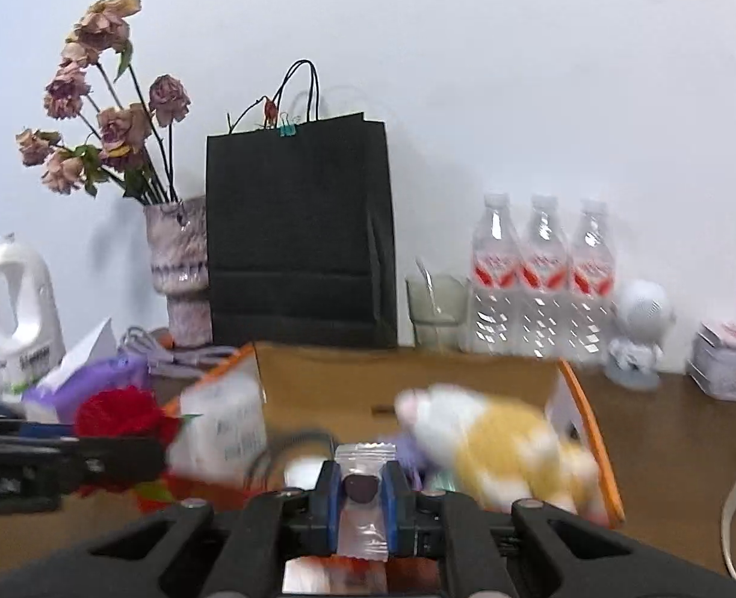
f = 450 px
Determine whether the surface at (686, 371) is located at a distance greater than 300 mm from the camera. Yes
How far apart are the surface at (163, 346) and the surface at (220, 68) in real space, point to point (millimeters)? Around 489 mm
Given 300 mm, is the surface at (220, 68) nearer the camera than that? No
How far do you reckon the surface at (670, 587) is from the surface at (643, 419) (millimeters)? Around 463 mm
How far away does the surface at (163, 346) sit from the point where this was shot (millimeters)? Around 694 mm
Please tell me whether the surface at (700, 343) or the surface at (643, 419) is farther from the camera. The surface at (700, 343)
